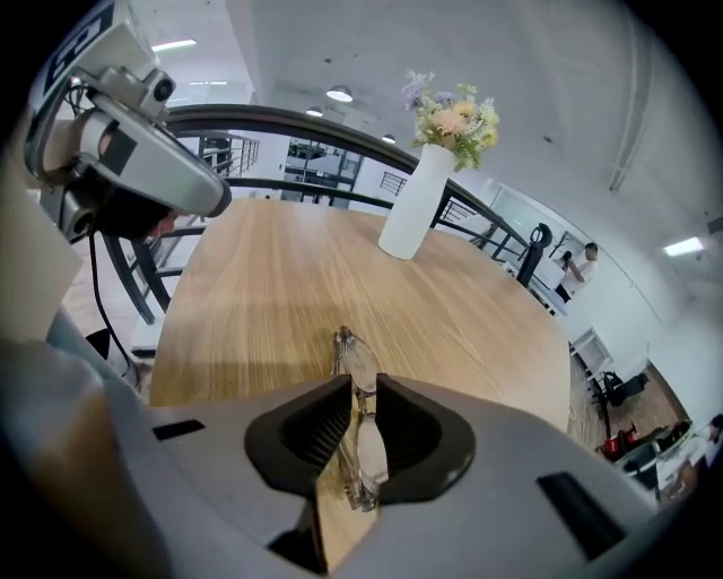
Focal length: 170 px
Measure the spot at pixel (334,160) to the spot at pixel (425,215), straight line. I need it in centimetres. Leave out the unit.

610.1

Find the depth of the spot at pixel (287,173). I need it in centimetres. Leave out the unit.

443.4

Check: the spot at pixel (485,342) nearer than 10 centimetres to camera? (yes/no)

no

Please give distance of the spot at pixel (374,202) from the spot at pixel (278,224). I need it in centimetres. Leave out the unit.

51.5

